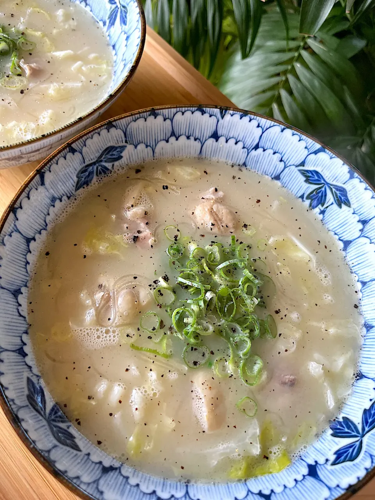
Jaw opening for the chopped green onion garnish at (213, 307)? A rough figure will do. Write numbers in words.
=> Seven centimetres.
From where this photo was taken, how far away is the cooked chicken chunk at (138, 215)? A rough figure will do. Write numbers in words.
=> Thirty centimetres.
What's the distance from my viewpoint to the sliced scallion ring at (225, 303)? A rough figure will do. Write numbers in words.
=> Twenty-eight centimetres.
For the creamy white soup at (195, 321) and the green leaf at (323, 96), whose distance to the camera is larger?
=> The green leaf.
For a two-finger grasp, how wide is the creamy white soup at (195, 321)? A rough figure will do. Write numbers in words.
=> Fifteen centimetres.
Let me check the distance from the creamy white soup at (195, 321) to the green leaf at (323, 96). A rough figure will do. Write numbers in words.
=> Seventeen centimetres.
